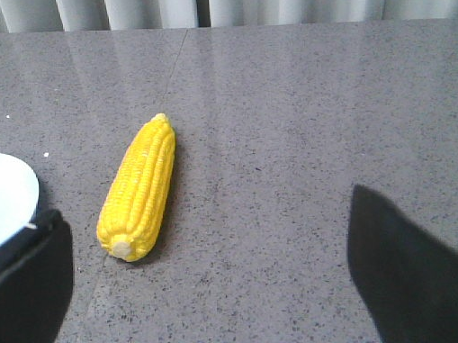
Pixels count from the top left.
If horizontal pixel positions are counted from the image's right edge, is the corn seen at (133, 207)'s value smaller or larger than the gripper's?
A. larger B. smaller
A.

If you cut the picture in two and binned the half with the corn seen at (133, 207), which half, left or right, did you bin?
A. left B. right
A.

